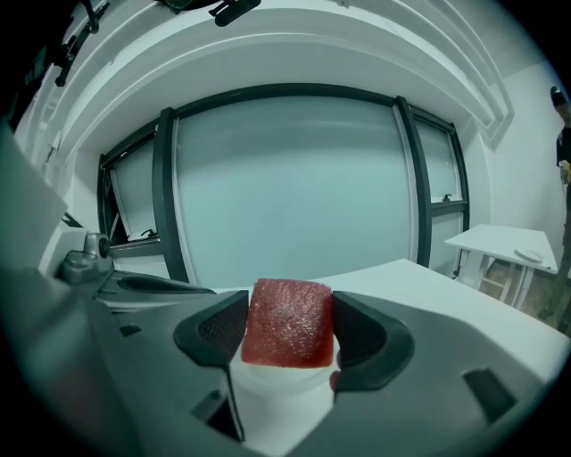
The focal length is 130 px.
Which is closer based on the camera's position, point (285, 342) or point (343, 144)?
point (285, 342)

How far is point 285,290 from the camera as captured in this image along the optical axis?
0.092 m

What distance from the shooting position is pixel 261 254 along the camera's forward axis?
759 millimetres

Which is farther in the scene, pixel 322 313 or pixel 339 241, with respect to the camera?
pixel 339 241

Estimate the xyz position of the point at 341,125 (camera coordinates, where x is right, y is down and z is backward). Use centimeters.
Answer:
(33.0, -63.1, -68.9)

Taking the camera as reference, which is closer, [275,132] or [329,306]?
[329,306]

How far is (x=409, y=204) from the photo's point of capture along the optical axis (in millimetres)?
775

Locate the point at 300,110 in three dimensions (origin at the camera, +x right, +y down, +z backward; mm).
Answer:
(74, -709, -665)

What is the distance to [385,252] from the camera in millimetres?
806

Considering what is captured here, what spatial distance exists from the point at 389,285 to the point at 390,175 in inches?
30.78

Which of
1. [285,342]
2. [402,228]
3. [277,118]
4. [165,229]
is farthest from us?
[402,228]

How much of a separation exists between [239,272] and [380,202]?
38.81 inches

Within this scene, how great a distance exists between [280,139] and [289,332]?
0.830 m

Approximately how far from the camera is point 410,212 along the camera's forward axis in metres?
0.781

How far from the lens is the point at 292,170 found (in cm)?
70.9

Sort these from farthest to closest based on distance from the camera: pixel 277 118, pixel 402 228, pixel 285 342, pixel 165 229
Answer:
pixel 402 228, pixel 277 118, pixel 165 229, pixel 285 342

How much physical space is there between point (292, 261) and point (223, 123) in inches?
36.62

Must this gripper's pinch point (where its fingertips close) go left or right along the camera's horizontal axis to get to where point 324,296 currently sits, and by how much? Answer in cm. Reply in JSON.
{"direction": "right", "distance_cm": 3.4}

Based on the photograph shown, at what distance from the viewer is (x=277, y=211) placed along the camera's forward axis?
2.403 ft

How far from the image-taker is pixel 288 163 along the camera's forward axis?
2.309ft

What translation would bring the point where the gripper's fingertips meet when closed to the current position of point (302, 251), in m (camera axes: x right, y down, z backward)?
(0.088, 0.086, -0.662)

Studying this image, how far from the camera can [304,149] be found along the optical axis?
2.291ft

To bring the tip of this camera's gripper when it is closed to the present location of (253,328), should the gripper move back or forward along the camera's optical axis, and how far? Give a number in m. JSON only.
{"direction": "back", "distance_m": 0.030}

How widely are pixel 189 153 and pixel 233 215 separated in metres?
0.490

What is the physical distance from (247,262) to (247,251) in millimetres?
72

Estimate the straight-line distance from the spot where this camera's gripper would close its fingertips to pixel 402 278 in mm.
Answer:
409

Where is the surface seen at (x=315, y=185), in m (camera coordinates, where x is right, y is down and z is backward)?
(0.153, -0.235, -0.727)
